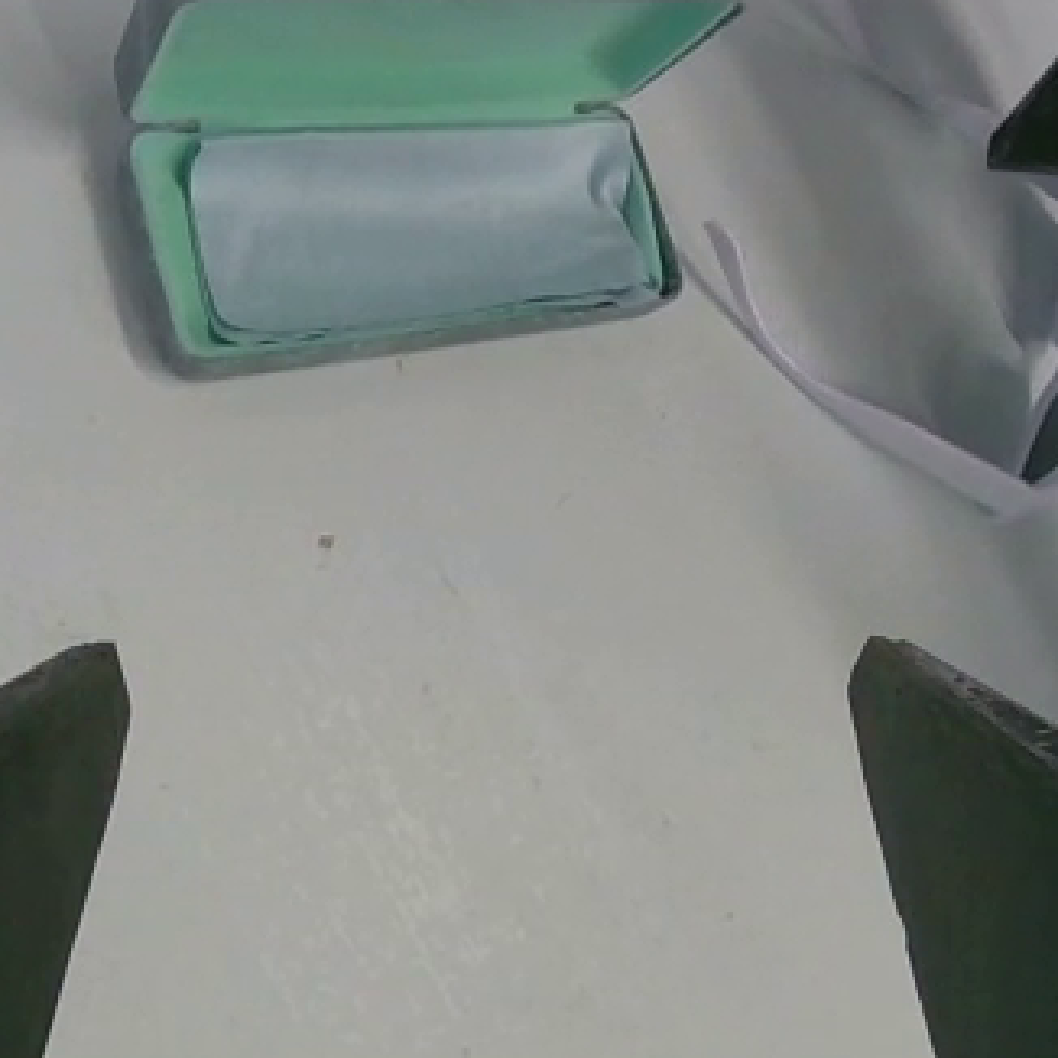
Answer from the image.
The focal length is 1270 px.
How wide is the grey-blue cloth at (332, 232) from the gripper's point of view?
5.6 centimeters
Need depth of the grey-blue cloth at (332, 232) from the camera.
35.7 centimeters
